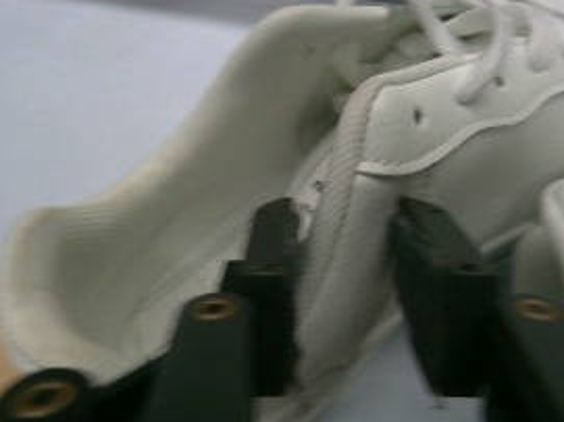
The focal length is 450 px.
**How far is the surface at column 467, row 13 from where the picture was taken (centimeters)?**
13.3 cm.

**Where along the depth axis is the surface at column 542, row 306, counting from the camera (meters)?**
0.069 m.

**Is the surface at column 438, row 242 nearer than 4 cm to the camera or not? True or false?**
False.

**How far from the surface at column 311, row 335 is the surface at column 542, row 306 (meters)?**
0.048 m.

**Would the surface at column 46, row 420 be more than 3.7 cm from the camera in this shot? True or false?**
True.

